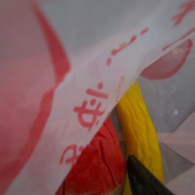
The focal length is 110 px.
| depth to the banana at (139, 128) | 98 mm |
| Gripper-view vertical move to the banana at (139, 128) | up |
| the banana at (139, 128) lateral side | right |
